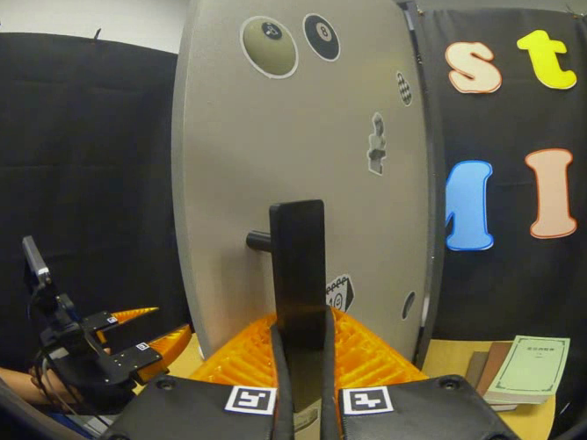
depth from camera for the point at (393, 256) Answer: 29.3cm
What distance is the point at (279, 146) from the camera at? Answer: 15.6cm
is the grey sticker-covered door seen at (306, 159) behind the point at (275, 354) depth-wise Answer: yes
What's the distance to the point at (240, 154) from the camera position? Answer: 13.7cm
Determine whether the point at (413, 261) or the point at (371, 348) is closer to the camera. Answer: the point at (371, 348)
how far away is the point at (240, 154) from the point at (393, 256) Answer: 22.4cm
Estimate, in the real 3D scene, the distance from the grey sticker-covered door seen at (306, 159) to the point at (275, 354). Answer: 12.8cm
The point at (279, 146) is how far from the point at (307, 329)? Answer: 11.3cm
